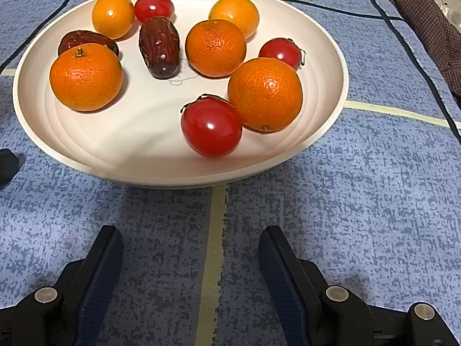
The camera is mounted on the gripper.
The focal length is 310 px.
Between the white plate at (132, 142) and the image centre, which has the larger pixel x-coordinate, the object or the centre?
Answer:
The centre
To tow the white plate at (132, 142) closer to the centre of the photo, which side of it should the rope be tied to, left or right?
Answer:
Right
